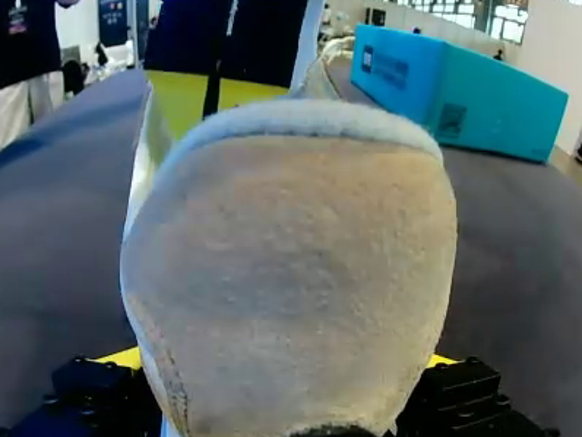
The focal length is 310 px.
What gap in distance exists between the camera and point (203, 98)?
82mm

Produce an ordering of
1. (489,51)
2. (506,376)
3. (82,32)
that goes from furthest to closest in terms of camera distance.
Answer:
1. (489,51)
2. (82,32)
3. (506,376)

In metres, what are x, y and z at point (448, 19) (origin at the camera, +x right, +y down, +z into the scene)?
(3.534, -4.460, 5.151)

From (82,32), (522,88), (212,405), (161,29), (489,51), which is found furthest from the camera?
(489,51)

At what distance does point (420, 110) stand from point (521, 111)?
7.04 inches

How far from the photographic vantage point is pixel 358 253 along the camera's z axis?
50mm

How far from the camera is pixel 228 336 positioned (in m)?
0.050

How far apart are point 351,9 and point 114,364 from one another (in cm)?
744.6

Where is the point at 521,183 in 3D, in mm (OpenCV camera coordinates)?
(306, -50, 324)

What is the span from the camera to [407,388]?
2.28 inches

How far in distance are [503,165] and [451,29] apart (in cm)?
710.3

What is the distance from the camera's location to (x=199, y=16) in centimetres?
7.2

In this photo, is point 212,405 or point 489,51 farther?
point 489,51

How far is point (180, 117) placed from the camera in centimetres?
8.6

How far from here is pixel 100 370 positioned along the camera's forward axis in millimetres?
63

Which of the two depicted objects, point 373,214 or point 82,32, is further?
point 82,32

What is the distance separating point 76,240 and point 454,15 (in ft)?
24.972

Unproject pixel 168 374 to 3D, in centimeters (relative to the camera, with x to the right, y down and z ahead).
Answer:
(-2.3, 3.0, 5.1)

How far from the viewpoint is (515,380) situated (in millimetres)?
121

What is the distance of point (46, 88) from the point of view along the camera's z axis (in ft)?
3.138

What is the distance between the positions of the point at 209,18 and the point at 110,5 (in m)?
4.715

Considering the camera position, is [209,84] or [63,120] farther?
[63,120]

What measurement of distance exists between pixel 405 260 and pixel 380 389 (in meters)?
0.027
